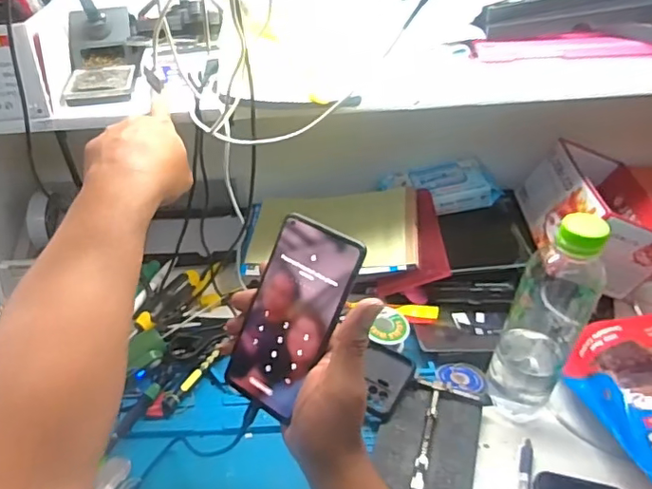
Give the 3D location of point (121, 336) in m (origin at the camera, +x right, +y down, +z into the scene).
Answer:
(-0.135, 0.061, 0.338)

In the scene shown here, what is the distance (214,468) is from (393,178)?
468 millimetres

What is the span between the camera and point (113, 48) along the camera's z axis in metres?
0.600

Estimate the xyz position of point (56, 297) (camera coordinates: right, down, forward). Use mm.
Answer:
(-172, 34, 321)

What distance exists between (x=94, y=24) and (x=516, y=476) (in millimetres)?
621

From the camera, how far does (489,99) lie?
1.889 feet

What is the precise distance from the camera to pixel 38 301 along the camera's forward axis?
1.046 feet

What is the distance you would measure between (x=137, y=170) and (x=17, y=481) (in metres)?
0.233

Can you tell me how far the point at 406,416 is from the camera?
22.60 inches

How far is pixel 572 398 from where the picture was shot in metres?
0.610

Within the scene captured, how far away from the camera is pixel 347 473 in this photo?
39.2 cm

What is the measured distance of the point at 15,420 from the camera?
26.0 centimetres

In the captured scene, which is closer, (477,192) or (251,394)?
(251,394)

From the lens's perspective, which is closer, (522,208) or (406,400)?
(406,400)

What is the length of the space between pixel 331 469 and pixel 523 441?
262mm

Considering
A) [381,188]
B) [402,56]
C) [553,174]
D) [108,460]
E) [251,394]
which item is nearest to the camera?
[251,394]

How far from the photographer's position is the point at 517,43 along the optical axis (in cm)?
61.7

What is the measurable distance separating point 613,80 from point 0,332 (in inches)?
23.30

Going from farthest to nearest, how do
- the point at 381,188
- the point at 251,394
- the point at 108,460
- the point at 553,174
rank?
the point at 381,188
the point at 553,174
the point at 108,460
the point at 251,394

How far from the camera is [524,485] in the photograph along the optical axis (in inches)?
21.12

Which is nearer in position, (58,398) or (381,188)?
(58,398)

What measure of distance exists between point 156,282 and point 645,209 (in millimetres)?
588

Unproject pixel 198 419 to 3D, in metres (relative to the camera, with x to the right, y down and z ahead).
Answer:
(-0.136, 0.184, 0.557)
